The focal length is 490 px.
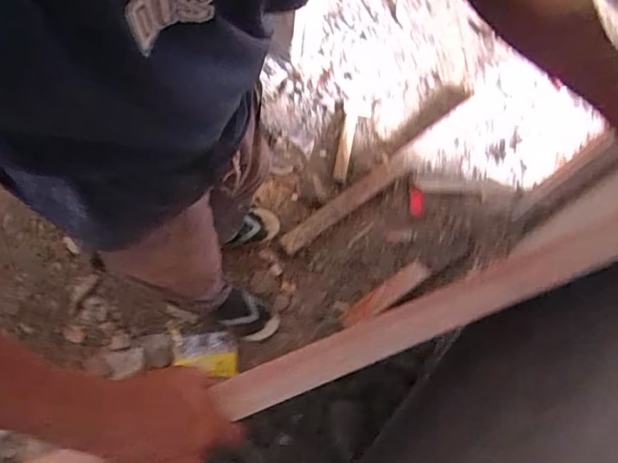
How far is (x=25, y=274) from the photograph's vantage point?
126.6 cm

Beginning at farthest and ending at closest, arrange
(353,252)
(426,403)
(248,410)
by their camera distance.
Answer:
(353,252), (426,403), (248,410)

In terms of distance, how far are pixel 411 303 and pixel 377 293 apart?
0.298 feet

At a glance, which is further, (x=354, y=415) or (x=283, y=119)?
(x=283, y=119)

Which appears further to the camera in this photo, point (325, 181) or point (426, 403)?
point (325, 181)

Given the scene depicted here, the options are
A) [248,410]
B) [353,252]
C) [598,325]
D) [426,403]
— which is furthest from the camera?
[353,252]

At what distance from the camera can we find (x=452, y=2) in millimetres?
1482

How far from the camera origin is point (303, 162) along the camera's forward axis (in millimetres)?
1390

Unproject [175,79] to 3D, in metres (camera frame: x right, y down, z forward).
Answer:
(-0.119, -0.136, 0.429)

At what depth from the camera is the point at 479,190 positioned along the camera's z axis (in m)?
1.354

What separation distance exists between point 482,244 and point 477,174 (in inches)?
8.07

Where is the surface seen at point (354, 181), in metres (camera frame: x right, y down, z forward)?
(0.127, -0.141, 1.371)

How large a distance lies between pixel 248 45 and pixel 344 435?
1.041 metres

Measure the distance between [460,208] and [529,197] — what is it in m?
0.174

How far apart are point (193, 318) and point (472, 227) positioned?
78.5 cm

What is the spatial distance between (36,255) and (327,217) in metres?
0.806

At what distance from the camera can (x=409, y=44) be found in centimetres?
148.3

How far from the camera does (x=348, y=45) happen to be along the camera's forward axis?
1448 mm

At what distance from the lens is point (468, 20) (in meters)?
1.491

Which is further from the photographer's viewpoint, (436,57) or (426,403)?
(436,57)

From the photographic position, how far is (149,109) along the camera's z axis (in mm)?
432

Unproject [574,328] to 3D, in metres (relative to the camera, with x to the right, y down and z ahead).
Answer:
(0.386, 0.141, 0.735)

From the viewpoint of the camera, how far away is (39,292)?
1.257 m
